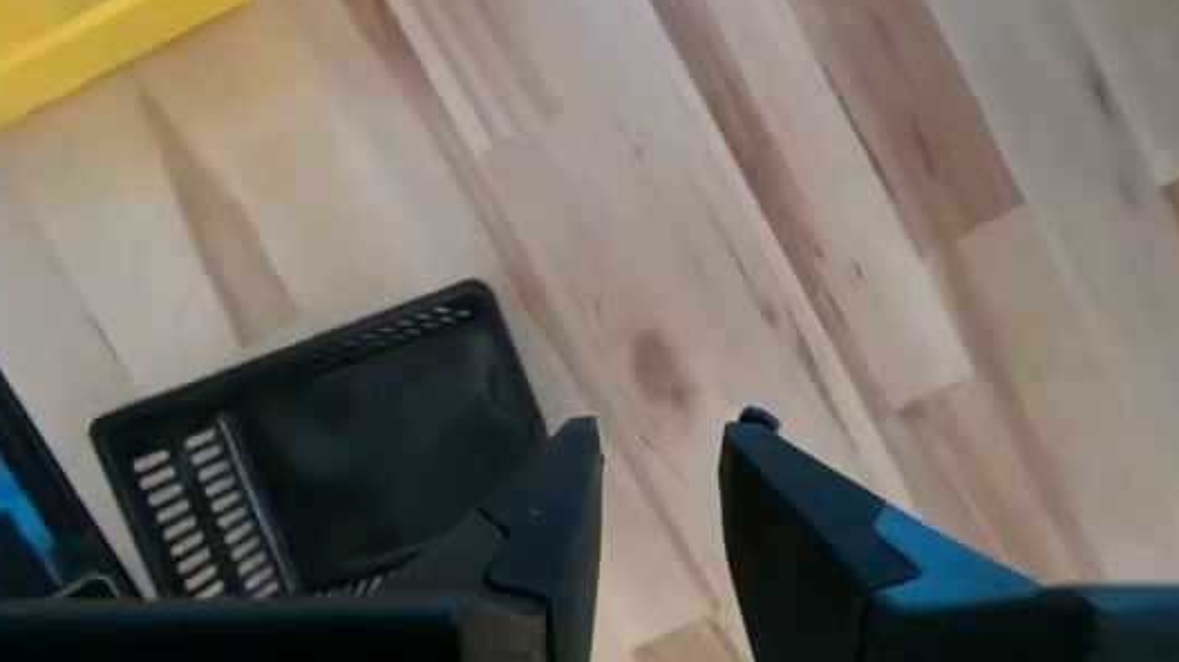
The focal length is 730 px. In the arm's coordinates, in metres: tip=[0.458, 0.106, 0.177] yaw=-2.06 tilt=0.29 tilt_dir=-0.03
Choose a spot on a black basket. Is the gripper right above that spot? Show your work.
Black basket: pixel (305, 464)
Going straight down, the gripper lands at: (680, 327)
Gap right in the image ≈ -0.156 m
Gap up in the image ≈ -0.060 m
Image right, in the arm's axes = (cos(yaw), sin(yaw)) = (cos(-2.06), sin(-2.06)) = (-0.470, -0.883)
Image up, in the arm's axes = (-sin(yaw), cos(yaw)) = (0.883, -0.470)
Move = gap right × image right + gap up × image up = -0.156 × (-0.470, -0.883) + (-0.060) × (0.883, -0.470) = (0.020, 0.166) m
New position = tip + move = (0.458, 0.106) + (0.020, 0.166) = (0.478, 0.272) m
Distance to move = √(0.020² + 0.166²) = 0.167 m
Lined up (within 0.02 m)? 0.167 ≥ 0.02, so no
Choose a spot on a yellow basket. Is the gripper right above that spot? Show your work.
Yellow basket: pixel (16, 3)
Going straight down, the gripper lands at: (680, 327)
Gap right in the image ≈ -0.262 m
Gap up in the image ≈ 0.126 m
Image right, in the arm's axes = (cos(yaw), sin(yaw)) = (cos(-2.06), sin(-2.06)) = (-0.470, -0.883)
Image up, in the arm's axes = (-sin(yaw), cos(yaw)) = (0.883, -0.470)
Move = gap right × image right + gap up × image up = -0.262 × (-0.470, -0.883) + 0.126 × (0.883, -0.470) = (0.234, 0.172) m
New position = tip + move = (0.458, 0.106) + (0.234, 0.172) = (0.692, 0.278) m
Distance to move = √(0.234² + 0.172²) = 0.290 m
Lined up (within 0.02 m)? 0.290 ≥ 0.02, so no
